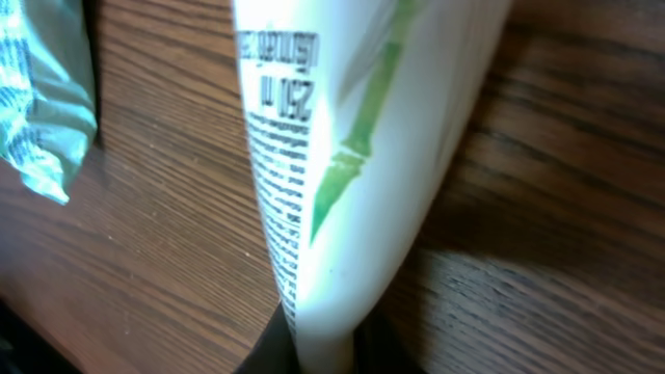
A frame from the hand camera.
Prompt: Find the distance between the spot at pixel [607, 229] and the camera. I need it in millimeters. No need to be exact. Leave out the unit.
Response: 80

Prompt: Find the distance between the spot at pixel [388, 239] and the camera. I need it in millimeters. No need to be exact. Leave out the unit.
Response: 72

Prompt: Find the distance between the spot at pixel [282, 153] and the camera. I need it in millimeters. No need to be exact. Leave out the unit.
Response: 67

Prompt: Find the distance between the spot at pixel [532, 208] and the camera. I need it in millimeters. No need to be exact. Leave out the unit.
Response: 86

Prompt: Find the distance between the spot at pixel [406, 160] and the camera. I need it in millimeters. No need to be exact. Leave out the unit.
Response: 69

